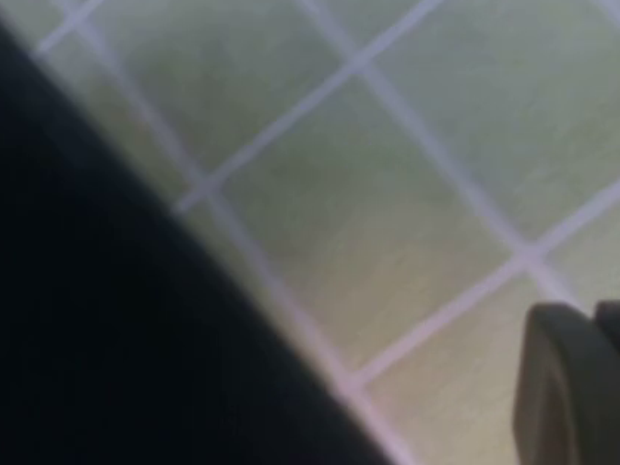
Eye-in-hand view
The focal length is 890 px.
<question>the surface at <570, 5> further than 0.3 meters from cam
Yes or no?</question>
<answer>no</answer>
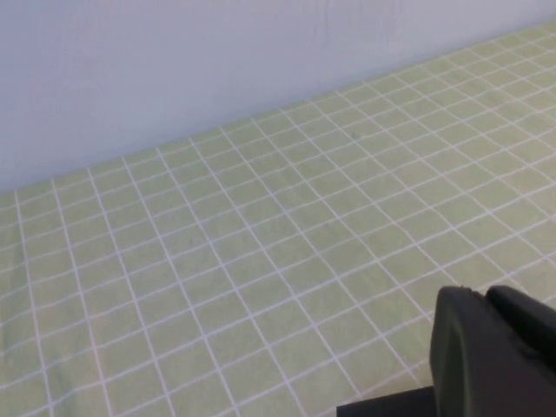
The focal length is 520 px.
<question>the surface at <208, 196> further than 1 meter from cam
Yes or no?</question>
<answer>no</answer>
